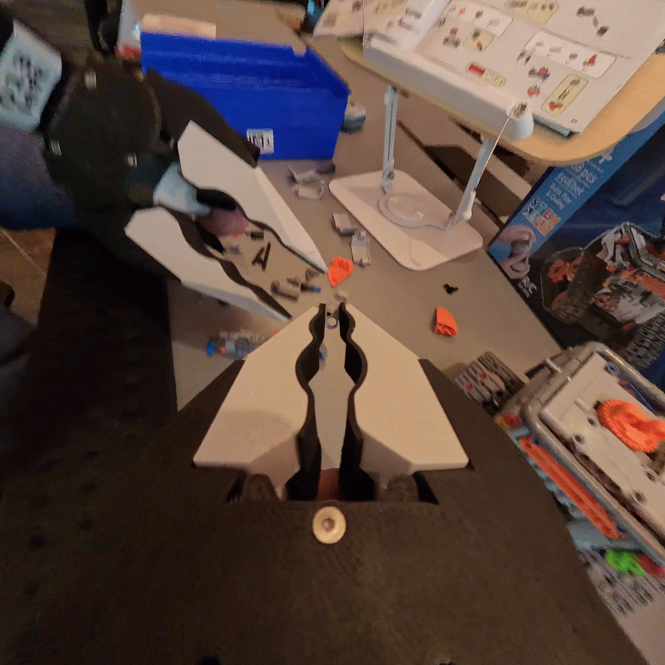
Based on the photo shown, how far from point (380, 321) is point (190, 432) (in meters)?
0.268

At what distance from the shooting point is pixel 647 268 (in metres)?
0.257

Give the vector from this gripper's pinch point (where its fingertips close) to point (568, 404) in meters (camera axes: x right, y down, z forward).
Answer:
(0.132, 0.055, 0.004)

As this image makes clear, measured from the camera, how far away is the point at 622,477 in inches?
5.42

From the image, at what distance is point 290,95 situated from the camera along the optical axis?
0.401m

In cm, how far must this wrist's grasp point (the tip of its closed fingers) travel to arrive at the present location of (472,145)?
72.3

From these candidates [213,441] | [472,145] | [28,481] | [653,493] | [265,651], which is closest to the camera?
[265,651]

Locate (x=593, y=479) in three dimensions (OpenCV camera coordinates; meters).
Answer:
(0.127, 0.071, 0.135)

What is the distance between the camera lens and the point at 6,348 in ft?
0.732

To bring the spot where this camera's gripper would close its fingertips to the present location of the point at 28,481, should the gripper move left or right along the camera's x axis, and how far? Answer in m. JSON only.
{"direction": "left", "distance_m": 0.193}

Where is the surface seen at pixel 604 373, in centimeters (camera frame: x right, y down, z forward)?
(16.8, 2.5, 17.2)

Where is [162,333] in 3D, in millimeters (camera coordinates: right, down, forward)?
(-155, 0, 255)

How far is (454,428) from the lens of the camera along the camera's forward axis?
0.235 feet

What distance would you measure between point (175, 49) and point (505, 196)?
2.069 feet

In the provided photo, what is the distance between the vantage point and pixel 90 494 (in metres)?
0.178

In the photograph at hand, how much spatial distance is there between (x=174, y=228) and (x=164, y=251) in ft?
0.048

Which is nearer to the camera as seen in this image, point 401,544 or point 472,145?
point 401,544

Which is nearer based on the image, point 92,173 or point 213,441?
point 213,441

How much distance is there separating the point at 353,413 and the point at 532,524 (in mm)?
42

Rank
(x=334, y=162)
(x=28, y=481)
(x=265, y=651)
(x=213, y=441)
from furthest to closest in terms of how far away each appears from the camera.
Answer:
(x=334, y=162), (x=28, y=481), (x=213, y=441), (x=265, y=651)

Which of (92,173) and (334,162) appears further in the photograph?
(334,162)

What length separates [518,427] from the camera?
0.160 m

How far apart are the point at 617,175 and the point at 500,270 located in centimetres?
15.0

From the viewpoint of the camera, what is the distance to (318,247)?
0.372 metres

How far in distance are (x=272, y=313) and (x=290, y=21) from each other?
5.670ft

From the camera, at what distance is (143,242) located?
15.7 cm

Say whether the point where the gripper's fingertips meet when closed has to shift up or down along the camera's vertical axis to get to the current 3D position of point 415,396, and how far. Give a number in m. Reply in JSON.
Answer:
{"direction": "down", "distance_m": 0.033}
